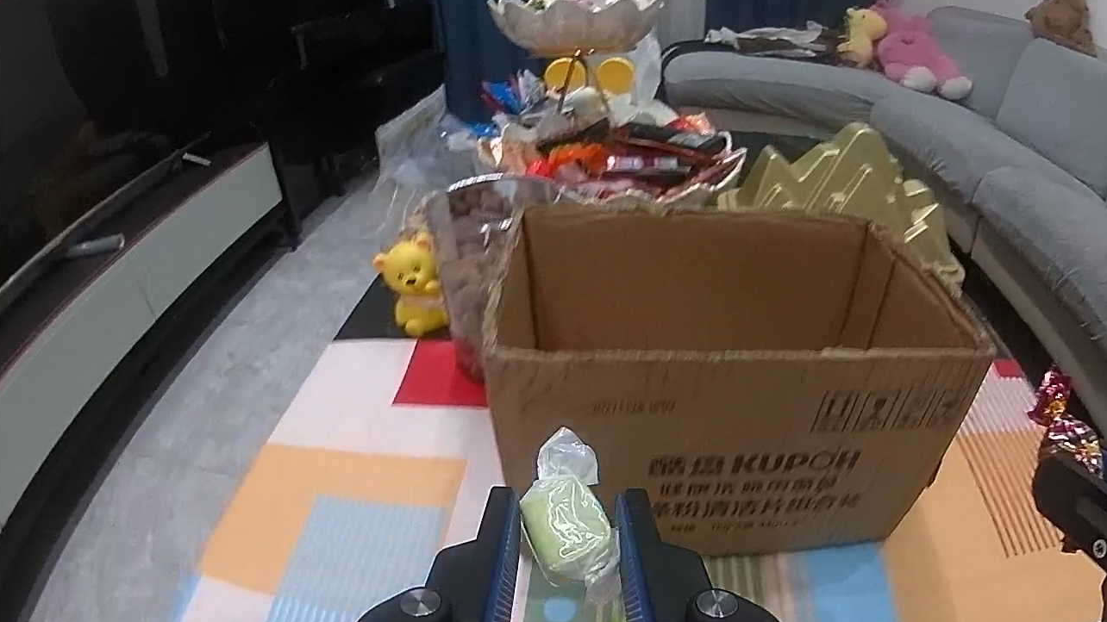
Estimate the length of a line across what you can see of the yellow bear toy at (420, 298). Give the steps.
True size ≈ 8.8 cm
Edges: (398, 242), (433, 331)
Size in the image = √((433 − 398)² + (331 − 242)²) = 96 px
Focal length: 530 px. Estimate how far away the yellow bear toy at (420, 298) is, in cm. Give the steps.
Depth = focal length × true size / size in the image = 530 × 8.8 / 96 = 48.6 cm
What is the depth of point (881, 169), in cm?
33.0
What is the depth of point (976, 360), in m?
0.185
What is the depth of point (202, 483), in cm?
85.8
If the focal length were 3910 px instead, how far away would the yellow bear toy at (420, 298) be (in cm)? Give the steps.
Depth = focal length × true size / size in the image = 3910 × 8.8 / 96 = 358.4 cm
